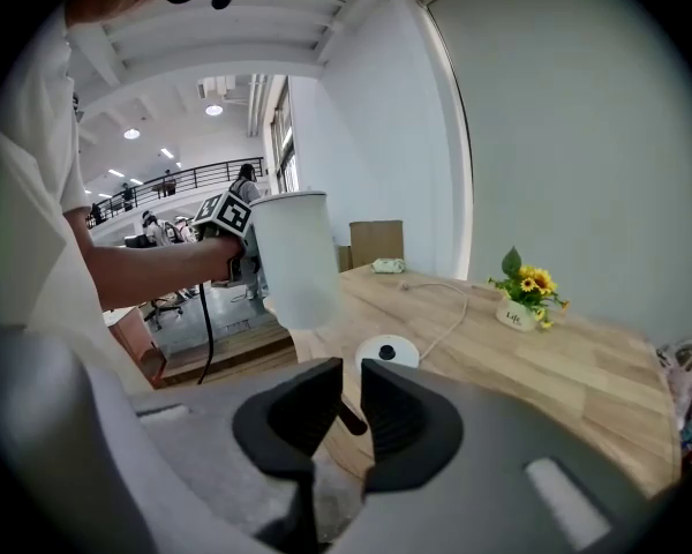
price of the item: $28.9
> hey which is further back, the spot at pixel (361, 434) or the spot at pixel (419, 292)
The spot at pixel (419, 292)
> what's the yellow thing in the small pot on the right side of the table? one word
flowers
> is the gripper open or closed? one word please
open
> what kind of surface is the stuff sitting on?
a light wooden table
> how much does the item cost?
$28.9
